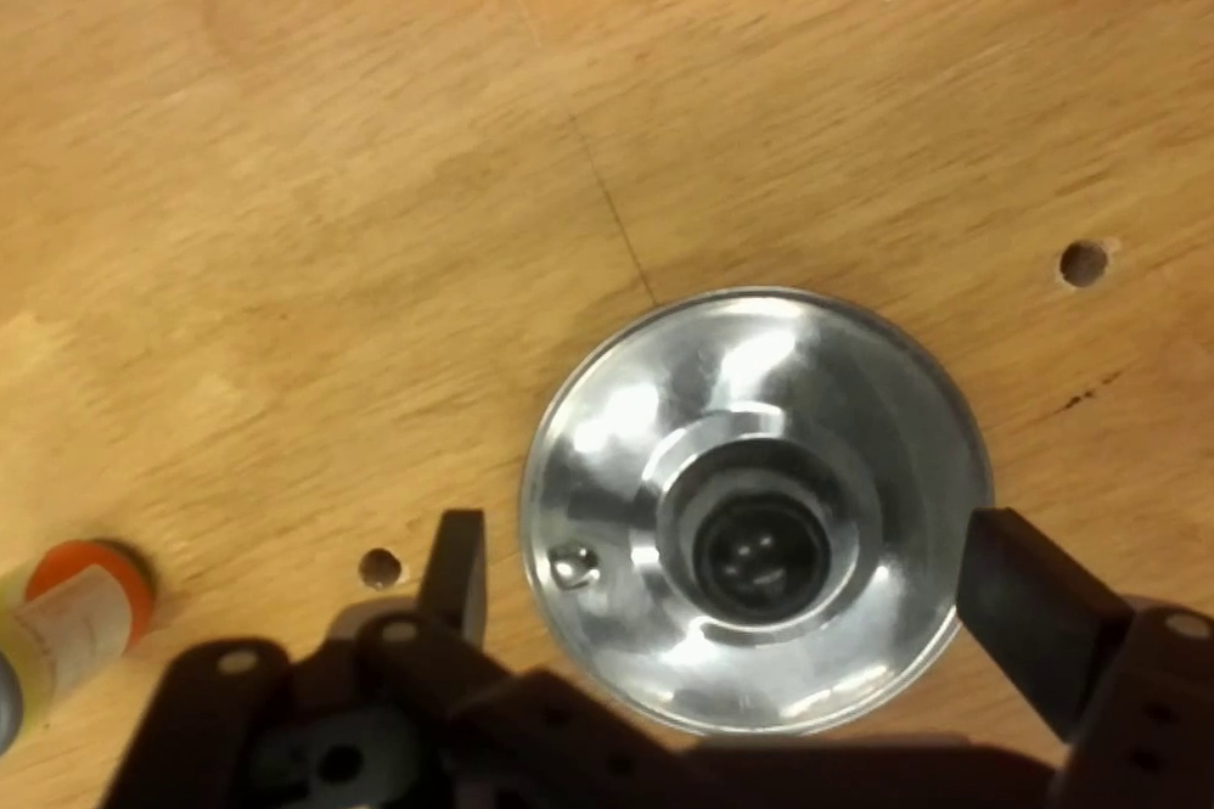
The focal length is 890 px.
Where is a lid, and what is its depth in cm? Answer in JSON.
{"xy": [754, 488], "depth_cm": 16.3}
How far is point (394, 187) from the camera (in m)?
0.181
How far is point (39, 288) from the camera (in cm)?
19.1
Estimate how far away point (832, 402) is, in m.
0.172
